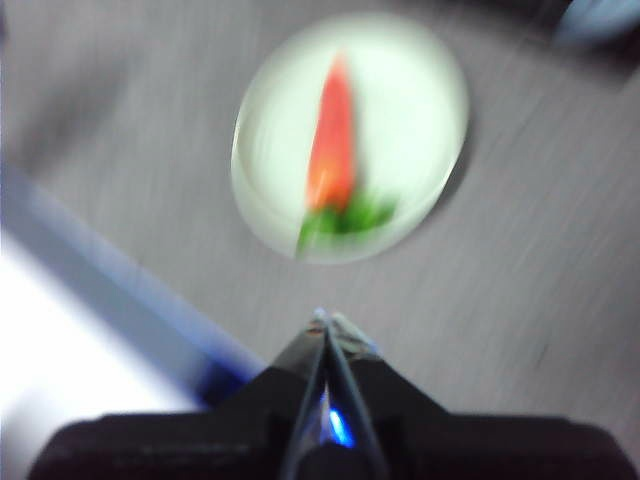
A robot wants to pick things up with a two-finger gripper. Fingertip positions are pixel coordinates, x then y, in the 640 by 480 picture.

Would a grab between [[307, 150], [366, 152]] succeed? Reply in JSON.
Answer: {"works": true}

